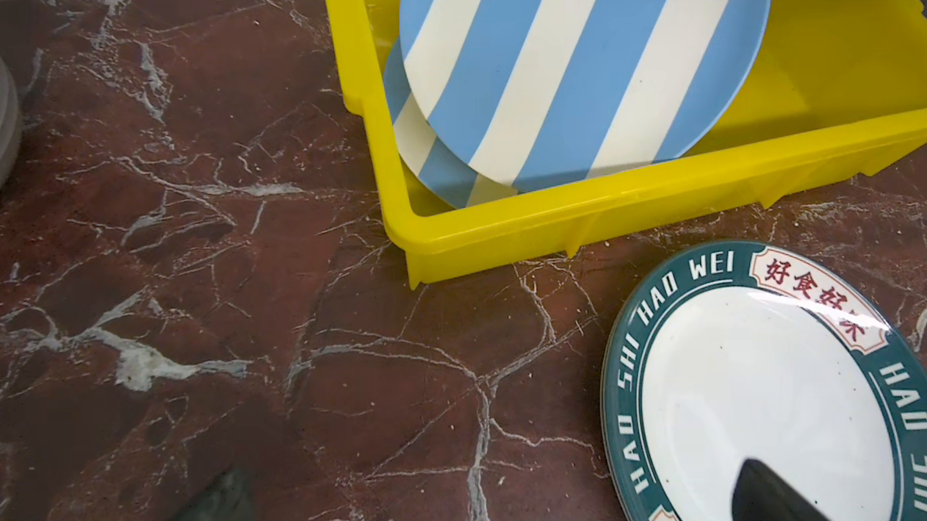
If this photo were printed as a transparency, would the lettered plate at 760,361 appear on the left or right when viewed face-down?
left
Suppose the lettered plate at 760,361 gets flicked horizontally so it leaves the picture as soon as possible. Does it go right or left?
right
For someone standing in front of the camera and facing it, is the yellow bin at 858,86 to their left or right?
left
